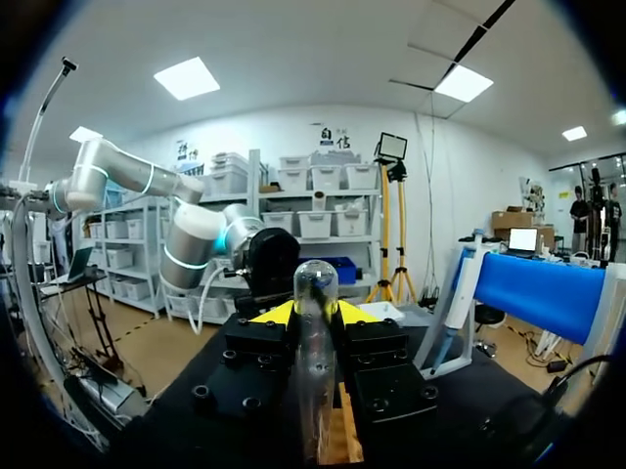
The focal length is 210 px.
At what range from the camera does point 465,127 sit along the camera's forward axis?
93.50 inches

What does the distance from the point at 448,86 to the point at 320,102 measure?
5.359 feet

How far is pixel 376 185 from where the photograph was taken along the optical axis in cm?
184.9

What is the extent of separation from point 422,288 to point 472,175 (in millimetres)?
1858

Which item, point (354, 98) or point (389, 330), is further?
point (354, 98)

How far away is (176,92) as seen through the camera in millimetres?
1542

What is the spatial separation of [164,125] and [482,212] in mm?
5017

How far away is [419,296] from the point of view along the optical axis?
7.632 ft

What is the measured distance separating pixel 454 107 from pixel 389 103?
97.9 cm

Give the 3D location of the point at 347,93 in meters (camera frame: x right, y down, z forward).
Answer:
(0.370, -1.623, 2.084)

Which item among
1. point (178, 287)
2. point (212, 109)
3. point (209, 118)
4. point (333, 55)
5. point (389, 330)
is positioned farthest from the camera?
point (209, 118)

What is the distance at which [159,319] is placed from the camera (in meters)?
1.752

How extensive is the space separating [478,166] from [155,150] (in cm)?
508.1

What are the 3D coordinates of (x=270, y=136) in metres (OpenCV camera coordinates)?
(-0.577, -1.143, 2.345)

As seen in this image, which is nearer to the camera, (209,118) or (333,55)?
(333,55)

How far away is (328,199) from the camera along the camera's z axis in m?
2.024

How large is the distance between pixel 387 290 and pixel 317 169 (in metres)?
1.267

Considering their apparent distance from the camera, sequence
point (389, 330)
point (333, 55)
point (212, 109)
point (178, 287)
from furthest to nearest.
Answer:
point (212, 109), point (333, 55), point (178, 287), point (389, 330)

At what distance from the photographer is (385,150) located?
1596 millimetres

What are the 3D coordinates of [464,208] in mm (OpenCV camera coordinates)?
(2076, -277, 2368)

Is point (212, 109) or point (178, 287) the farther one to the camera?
point (212, 109)

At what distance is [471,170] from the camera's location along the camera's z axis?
2.375 meters

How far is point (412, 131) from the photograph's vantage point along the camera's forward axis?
2.361m
